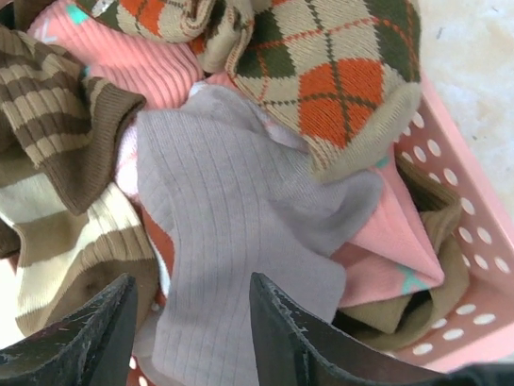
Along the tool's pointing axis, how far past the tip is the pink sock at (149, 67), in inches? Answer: 4.9 in
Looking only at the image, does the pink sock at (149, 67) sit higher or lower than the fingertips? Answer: higher
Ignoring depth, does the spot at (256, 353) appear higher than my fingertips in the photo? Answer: no
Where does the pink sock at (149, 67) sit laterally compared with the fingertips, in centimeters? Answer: 2.5 cm to the left
